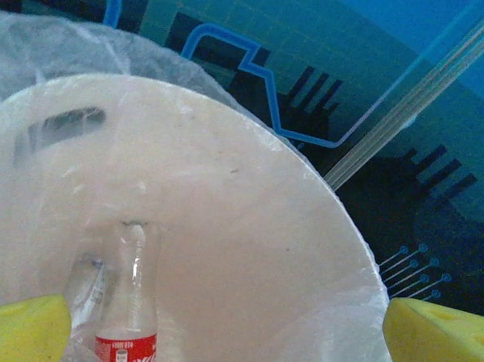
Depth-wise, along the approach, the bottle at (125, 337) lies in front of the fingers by 14 centimeters.
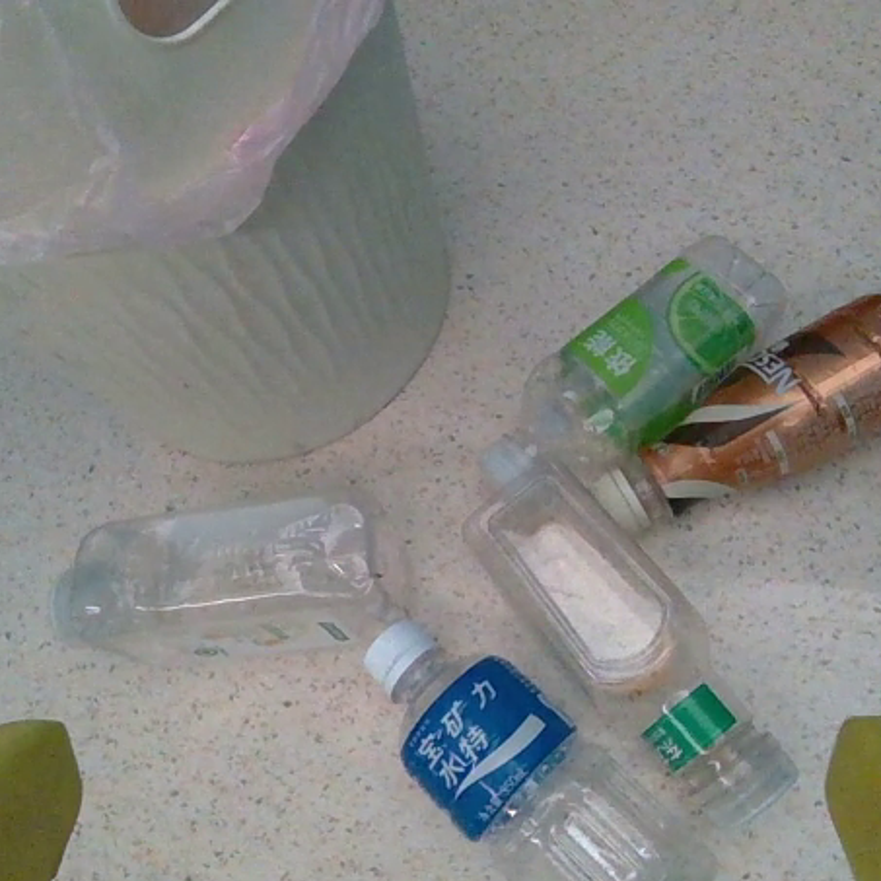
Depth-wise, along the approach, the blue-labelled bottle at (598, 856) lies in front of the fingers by 11 centimeters.
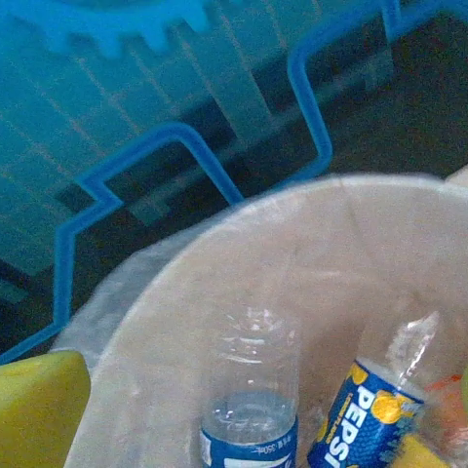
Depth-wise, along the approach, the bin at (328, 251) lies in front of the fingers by 15 centimeters.
